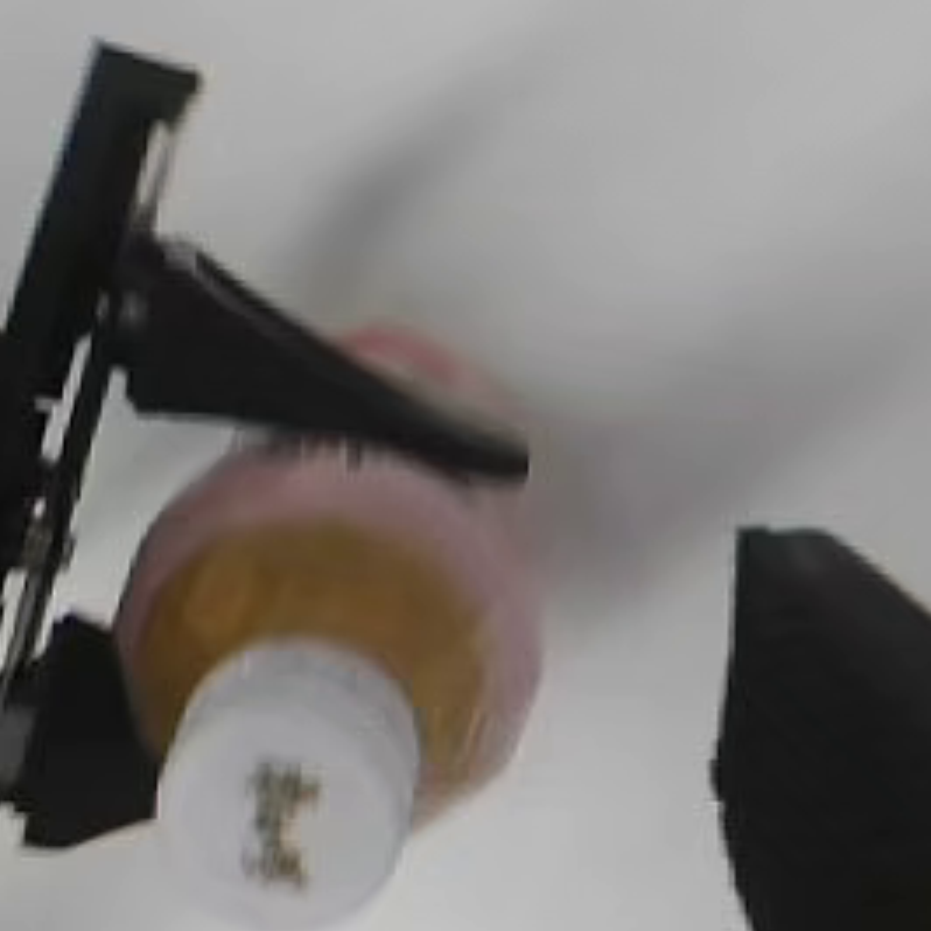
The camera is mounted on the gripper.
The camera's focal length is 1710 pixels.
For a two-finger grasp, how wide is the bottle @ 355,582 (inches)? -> 2.6 inches or so.
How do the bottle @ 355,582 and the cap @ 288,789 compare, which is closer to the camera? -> Looks like the cap.
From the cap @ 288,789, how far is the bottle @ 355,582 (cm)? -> Straight line: 5.0 centimeters.
